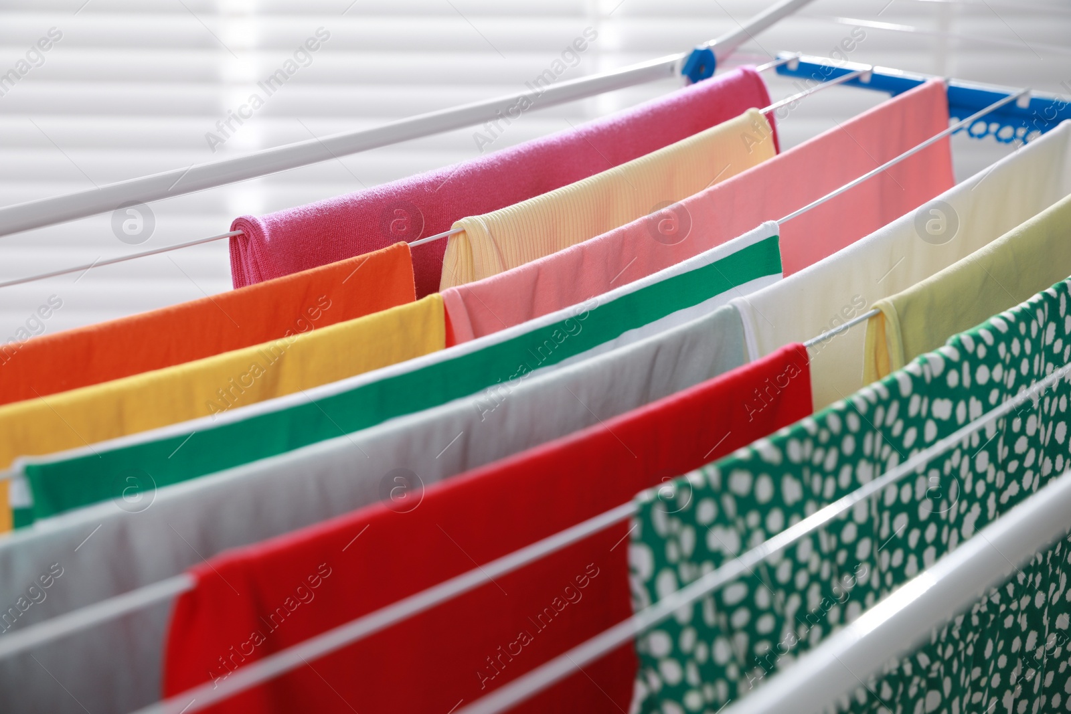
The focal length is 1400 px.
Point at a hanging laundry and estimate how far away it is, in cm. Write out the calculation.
Position in the image: (409, 378)
Opposite edges: (19, 512), (779, 260)
Apparent span = √((779 − 19)² + (512 − 260)²) = 801 px
Physical span ≈ 40.6 cm
Depth = focal length × physical span ÷ apparent span = 1400 × 40.6 ÷ 801 = 71.0 cm
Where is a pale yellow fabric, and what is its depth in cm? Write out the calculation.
Position in the image: (603, 199)
Opposite edges: (442, 267), (770, 132)
Apparent span = √((770 − 442)² + (267 − 132)²) = 355 px
Physical span ≈ 22.6 cm
Depth = focal length × physical span ÷ apparent span = 1400 × 22.6 ÷ 355 = 89.1 cm
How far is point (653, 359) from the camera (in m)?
0.738
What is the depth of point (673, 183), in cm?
92.7
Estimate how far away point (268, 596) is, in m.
0.610
